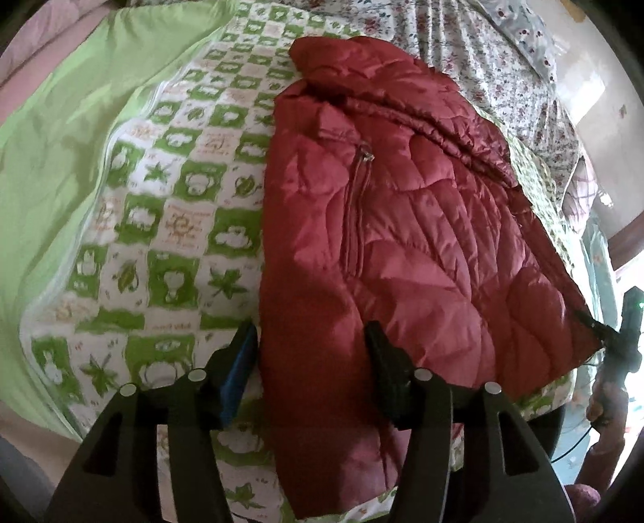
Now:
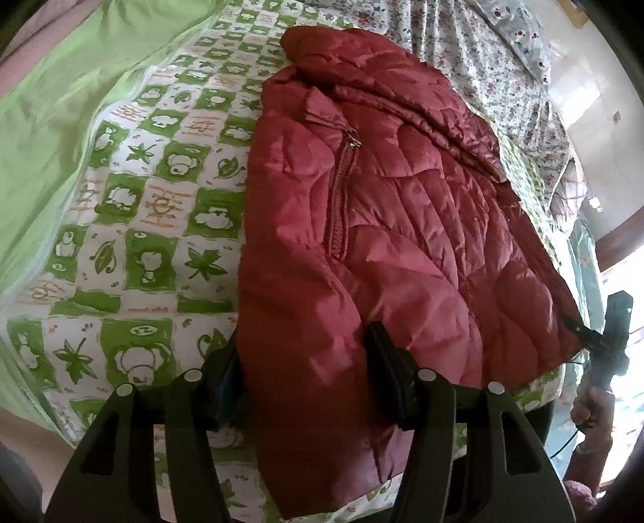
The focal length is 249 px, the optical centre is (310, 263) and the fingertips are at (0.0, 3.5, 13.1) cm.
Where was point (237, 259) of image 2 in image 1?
[257, 278]
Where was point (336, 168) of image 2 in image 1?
[350, 184]
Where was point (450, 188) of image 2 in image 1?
[462, 198]
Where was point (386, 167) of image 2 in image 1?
[399, 181]
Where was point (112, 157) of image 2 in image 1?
[129, 178]
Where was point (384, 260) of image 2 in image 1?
[398, 275]
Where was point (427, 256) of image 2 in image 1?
[441, 269]
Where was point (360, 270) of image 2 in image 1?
[375, 287]
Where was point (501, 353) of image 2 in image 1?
[513, 361]
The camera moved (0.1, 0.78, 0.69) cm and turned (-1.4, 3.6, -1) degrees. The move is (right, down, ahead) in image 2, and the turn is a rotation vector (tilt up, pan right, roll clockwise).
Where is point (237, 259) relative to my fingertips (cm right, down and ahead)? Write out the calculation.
Same point in image 1: (257, 278)
Lens distortion: too large to triangulate
Depth by eye ≈ 15.7 cm
Right of the camera = (x − centre x) × depth / focal length = (237 − 310) × 15.7 / 249 = -4.6 cm
Down from the camera = (y − centre y) × depth / focal length = (259 − 263) × 15.7 / 249 = -0.3 cm
From the fingertips = (right, down, depth) − fingertips = (-4.6, -0.3, 15.7) − (0.0, 3.5, 13.1) = (-4.6, -3.8, 2.6) cm
Is that point where the fingertips would close? no
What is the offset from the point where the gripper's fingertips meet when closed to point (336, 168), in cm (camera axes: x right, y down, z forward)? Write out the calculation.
Same point in image 1: (350, 184)
Lens distortion: too large to triangulate
Depth by eye ≈ 19.5 cm
Right of the camera ≈ 2.2 cm
Down from the camera ≈ -7.9 cm
From the fingertips = (right, down, depth) − fingertips = (2.2, -7.9, 19.5) − (0.0, 3.5, 13.1) = (2.2, -11.4, 6.4) cm
Is that point where the fingertips would close? no
